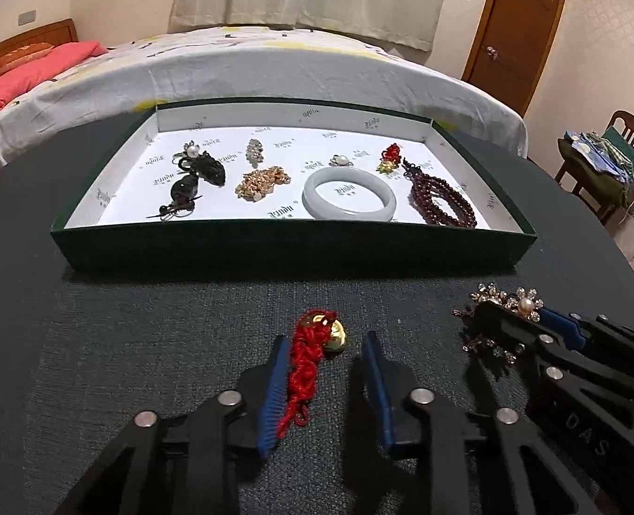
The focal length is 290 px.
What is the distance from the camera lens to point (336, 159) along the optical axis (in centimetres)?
24.2

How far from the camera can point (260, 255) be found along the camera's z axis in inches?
5.87

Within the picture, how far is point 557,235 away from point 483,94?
1.356 feet

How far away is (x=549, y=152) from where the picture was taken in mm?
1714

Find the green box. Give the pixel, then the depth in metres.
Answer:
(276, 248), 0.147 metres

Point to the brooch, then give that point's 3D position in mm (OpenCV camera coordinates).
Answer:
(510, 300), at (110, 23, 135)

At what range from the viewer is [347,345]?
0.438 ft

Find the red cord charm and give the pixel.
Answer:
(306, 365)

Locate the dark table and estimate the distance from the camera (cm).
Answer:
[89,332], 11.3 cm

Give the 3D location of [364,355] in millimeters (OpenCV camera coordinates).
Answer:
(19, 39, 108)

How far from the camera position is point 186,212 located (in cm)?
18.1

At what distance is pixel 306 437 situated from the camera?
3.97 inches

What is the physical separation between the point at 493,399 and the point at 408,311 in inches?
2.80

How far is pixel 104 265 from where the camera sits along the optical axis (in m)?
0.137

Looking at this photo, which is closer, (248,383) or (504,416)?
(504,416)

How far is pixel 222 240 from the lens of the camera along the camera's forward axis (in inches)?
5.39

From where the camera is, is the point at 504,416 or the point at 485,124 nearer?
the point at 504,416

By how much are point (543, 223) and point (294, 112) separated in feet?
1.050

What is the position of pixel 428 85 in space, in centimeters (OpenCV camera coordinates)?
(21.4, -34.1, 45.5)

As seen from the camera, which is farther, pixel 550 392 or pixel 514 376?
pixel 514 376

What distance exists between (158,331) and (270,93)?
0.450m
